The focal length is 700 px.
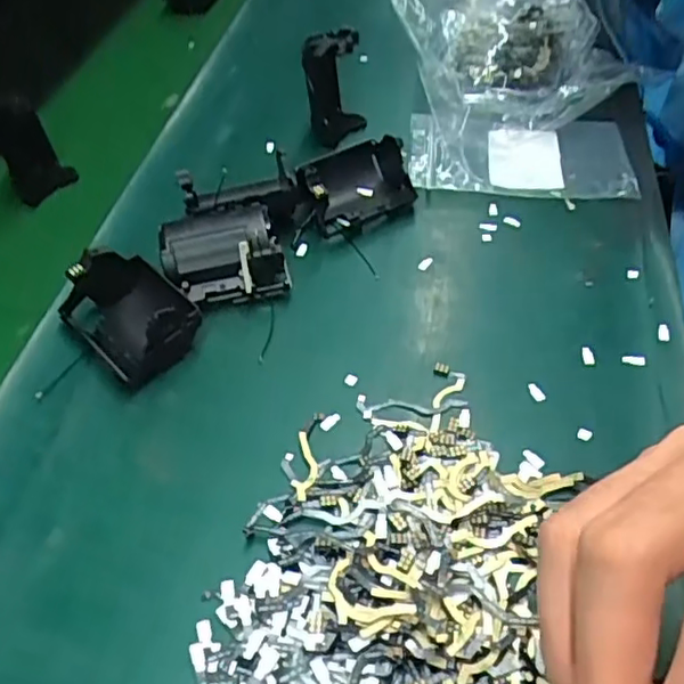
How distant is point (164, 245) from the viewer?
391 mm

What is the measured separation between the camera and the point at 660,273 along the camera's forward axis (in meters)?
0.411

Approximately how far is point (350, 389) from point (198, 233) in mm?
125

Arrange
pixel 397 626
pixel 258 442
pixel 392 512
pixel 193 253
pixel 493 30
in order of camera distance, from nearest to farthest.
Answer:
pixel 397 626
pixel 392 512
pixel 258 442
pixel 193 253
pixel 493 30

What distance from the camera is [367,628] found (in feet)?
0.898

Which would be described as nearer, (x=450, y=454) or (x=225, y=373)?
(x=450, y=454)

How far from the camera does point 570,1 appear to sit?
2.163 feet

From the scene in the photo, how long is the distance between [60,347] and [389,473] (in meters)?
0.198

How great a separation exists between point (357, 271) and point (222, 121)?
188 mm

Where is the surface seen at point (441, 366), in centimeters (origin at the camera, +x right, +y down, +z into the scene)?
(5.3, 1.3, 37.2)

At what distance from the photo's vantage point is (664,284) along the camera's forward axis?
1.331 feet

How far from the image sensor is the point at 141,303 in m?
0.391

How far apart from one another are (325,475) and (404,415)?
52 mm

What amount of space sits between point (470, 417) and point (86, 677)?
0.205 m

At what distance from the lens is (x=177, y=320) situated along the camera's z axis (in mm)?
370

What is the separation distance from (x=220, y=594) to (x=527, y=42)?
0.510m

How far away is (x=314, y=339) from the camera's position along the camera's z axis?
0.396 m

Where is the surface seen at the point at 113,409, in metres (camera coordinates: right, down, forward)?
(-0.120, 0.036, 0.366)

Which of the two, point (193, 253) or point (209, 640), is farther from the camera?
point (193, 253)

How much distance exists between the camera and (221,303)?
1.332ft

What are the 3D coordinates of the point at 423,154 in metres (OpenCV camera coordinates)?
(0.056, -0.128, 0.475)

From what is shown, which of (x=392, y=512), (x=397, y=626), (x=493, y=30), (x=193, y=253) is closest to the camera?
(x=397, y=626)

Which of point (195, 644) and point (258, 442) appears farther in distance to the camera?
point (258, 442)
